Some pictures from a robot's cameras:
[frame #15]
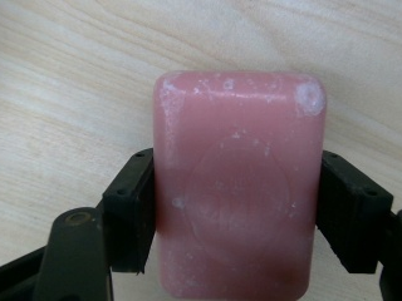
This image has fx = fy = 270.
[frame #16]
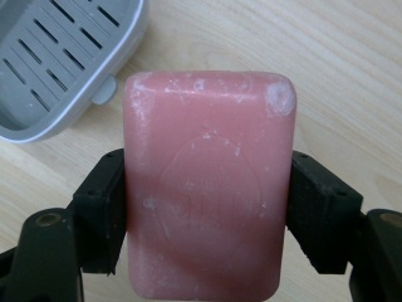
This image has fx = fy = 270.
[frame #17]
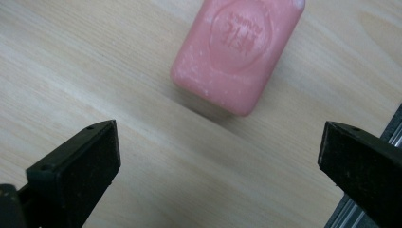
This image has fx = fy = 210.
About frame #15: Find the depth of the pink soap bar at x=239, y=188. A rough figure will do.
8 cm
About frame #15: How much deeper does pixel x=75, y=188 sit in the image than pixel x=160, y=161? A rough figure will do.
4 cm
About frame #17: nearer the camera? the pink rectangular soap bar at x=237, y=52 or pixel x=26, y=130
the pink rectangular soap bar at x=237, y=52
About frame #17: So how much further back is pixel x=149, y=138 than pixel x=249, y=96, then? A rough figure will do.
3 cm
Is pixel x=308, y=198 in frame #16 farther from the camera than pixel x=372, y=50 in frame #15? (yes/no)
no
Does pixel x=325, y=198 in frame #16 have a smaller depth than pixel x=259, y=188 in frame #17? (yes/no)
yes
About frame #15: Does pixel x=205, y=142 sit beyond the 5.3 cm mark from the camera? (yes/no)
yes
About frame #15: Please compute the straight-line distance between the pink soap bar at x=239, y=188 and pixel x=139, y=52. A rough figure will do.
7 cm
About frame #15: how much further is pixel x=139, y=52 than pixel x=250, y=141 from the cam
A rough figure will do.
4 cm
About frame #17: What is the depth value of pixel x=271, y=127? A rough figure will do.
15 cm
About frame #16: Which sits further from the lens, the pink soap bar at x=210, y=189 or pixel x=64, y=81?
pixel x=64, y=81
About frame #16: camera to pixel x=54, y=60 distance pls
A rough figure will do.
16 cm
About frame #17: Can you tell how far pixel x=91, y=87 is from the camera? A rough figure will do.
14 cm
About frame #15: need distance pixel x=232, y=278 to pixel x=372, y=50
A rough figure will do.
10 cm
